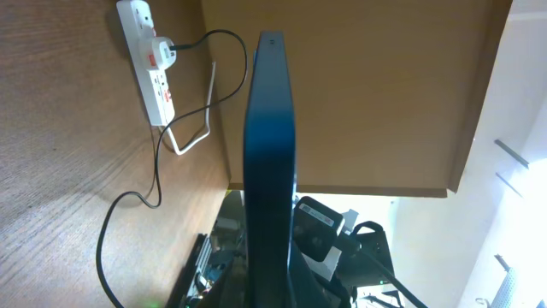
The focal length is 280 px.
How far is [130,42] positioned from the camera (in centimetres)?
44.2

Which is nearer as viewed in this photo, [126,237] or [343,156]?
[126,237]

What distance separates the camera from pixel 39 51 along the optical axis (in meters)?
0.296

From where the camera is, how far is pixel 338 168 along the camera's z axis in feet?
3.091

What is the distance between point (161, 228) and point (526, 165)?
3136mm

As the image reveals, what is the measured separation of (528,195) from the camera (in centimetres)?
247.7

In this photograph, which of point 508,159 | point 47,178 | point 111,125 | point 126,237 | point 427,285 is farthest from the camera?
point 427,285

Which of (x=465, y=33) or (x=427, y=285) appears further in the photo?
(x=427, y=285)

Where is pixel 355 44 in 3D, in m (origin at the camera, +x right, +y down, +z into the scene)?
(0.223, -0.302, 0.762)

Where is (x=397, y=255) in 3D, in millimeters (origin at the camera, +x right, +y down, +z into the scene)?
(1397, 1138, 3114)

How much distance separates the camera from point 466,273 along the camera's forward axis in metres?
3.119

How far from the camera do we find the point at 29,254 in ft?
0.916

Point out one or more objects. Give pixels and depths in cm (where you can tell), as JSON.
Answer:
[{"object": "socket", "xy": [160, 85], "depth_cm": 49.1}, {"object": "phone", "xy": [269, 128], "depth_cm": 5.6}, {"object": "black cable", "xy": [158, 162]}]

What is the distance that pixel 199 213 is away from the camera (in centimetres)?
72.3

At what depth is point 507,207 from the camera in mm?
2680

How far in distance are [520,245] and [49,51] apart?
354.0 cm

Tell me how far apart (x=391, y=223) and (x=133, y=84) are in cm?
302.8

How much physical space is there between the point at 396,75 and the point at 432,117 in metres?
0.176
